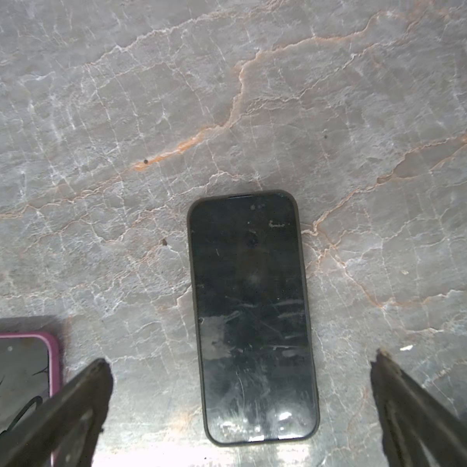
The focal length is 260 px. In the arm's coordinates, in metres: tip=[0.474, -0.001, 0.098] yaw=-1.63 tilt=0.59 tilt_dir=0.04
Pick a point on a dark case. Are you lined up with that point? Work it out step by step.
Dark case: pixel (252, 320)
Where the gripper would land: (244, 321)
Offset right in the picture ~ 0.005 m
Offset up in the picture ~ 0.001 m
Picture right, in the arm's axes = (cos(yaw), sin(yaw)) = (cos(-1.63), sin(-1.63)) = (-0.059, -0.998)
Picture up, in the arm's axes = (-sin(yaw), cos(yaw)) = (0.998, -0.059)
Move = offset right * picture right + offset up * picture up = 0.005 * (-0.059, -0.998) + 0.001 * (0.998, -0.059) = (0.001, -0.005) m
Goal = tip + move = (0.474, -0.001) + (0.001, -0.005) = (0.475, -0.006) m
Distance to move = sqrt(0.001**2 + (-0.005)**2) = 0.005 m
Lined up (within 0.02 m)? 0.005 < 0.02, so yes
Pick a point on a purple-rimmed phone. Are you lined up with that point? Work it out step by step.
Purple-rimmed phone: pixel (1, 384)
Where the gripper would land: (244, 321)
Offset right in the picture ~ -0.160 m
Offset up in the picture ~ -0.039 m
Picture right, in the arm's axes = (cos(yaw), sin(yaw)) = (cos(-1.63), sin(-1.63)) = (-0.059, -0.998)
Picture up, in the arm's axes = (-sin(yaw), cos(yaw)) = (0.998, -0.059)
Move = offset right * picture right + offset up * picture up = -0.160 * (-0.059, -0.998) + (-0.039) * (0.998, -0.059) = (-0.029, 0.162) m
Goal = tip + move = (0.474, -0.001) + (-0.029, 0.162) = (0.445, 0.161) m
Distance to move = sqrt((-0.029)**2 + 0.162**2) = 0.165 m
Lined up (within 0.02 m)? 0.165 >= 0.02, so no
